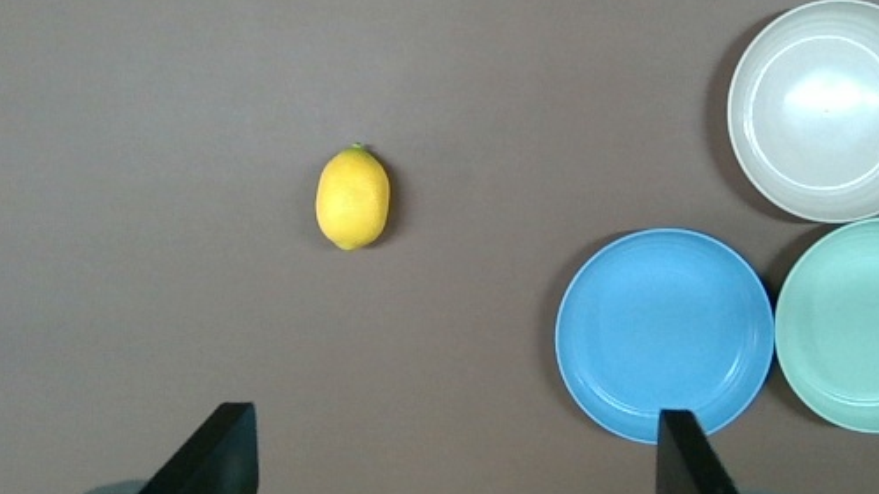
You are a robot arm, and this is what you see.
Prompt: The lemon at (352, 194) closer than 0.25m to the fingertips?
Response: No.

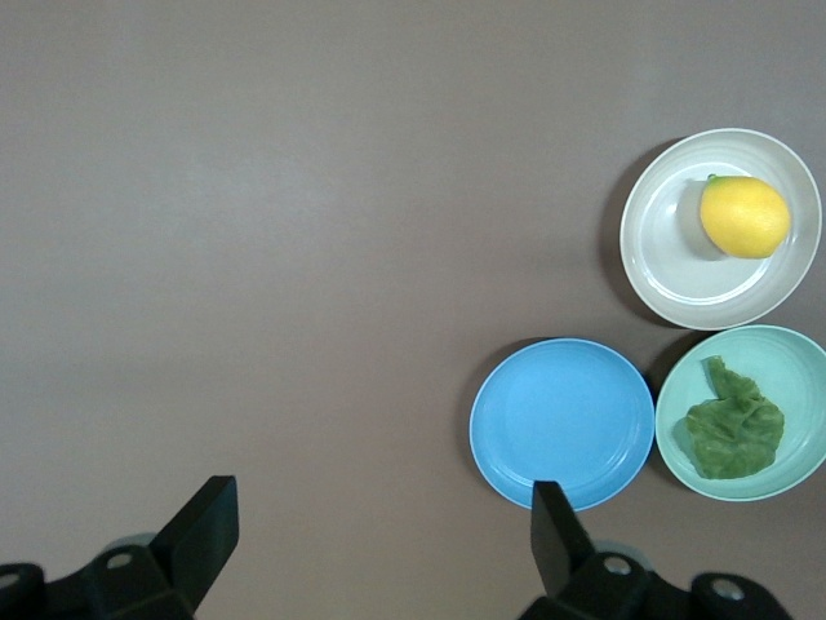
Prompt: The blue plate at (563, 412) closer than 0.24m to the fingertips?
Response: No.

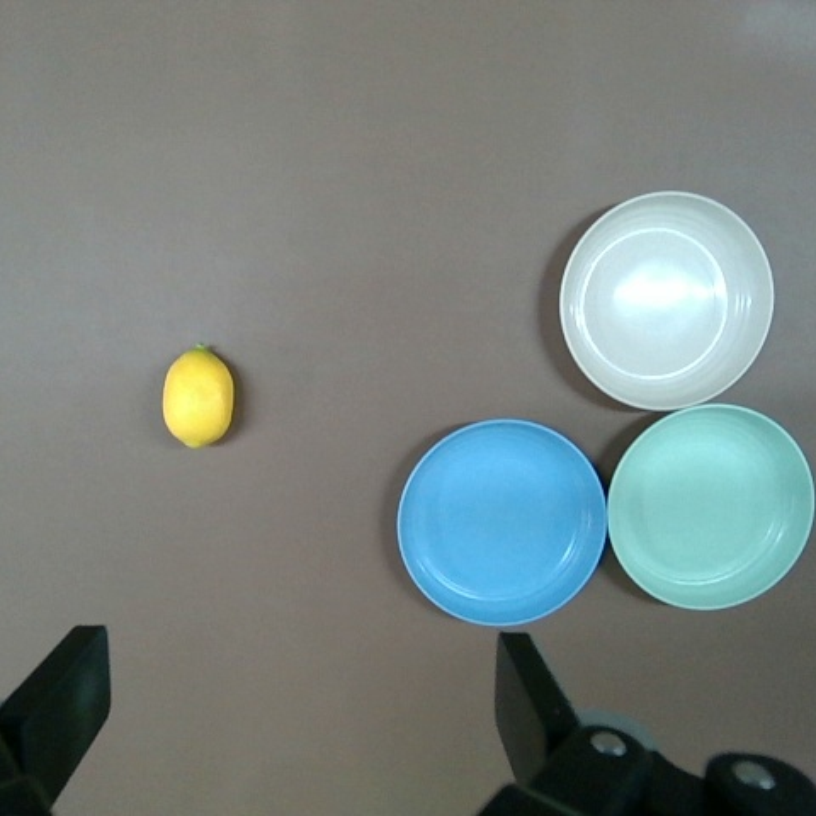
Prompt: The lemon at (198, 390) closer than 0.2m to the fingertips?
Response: No.

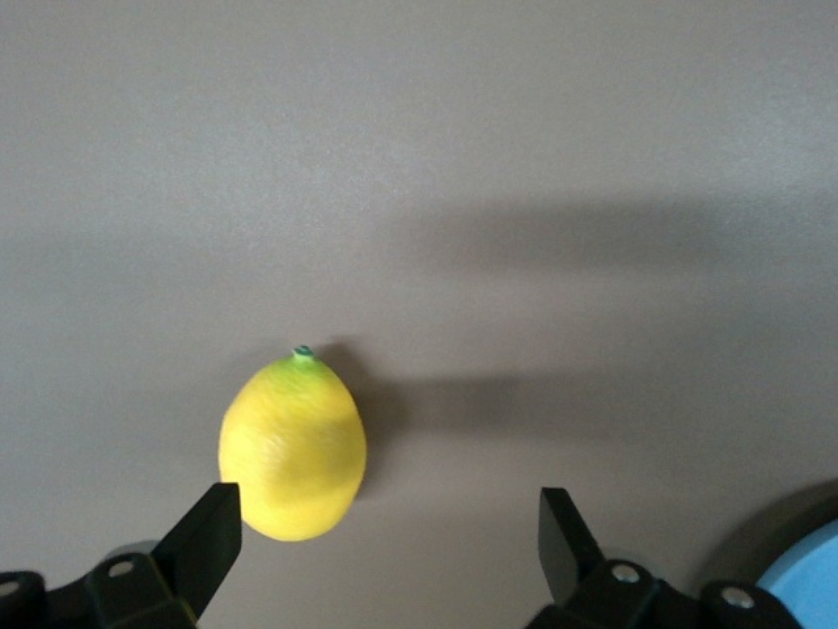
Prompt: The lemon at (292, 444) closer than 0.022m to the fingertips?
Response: No.

